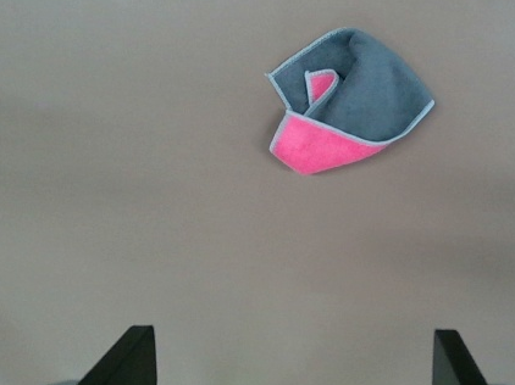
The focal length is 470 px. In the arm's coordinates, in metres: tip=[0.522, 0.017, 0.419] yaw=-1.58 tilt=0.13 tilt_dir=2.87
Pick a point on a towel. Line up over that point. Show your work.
Towel: pixel (353, 98)
Where the gripper would land: (328, 136)
Gap right in the image ≈ 0.029 m
Gap up in the image ≈ 0.043 m
Image right, in the arm's axes = (cos(yaw), sin(yaw)) = (cos(-1.58), sin(-1.58)) = (-0.009, -1.000)
Image up, in the arm's axes = (-sin(yaw), cos(yaw)) = (1.000, -0.009)
Move = gap right · image right + gap up · image up = 0.029 · (-0.009, -1.000) + 0.043 · (1.000, -0.009) = (0.043, -0.029) m
Goal = tip + move = (0.522, 0.017) + (0.043, -0.029) = (0.565, -0.012) m
Distance to move = √(0.043² + (-0.029)²) = 0.052 m
Already lined up (within 0.02 m)? 0.052 ≥ 0.02, so no
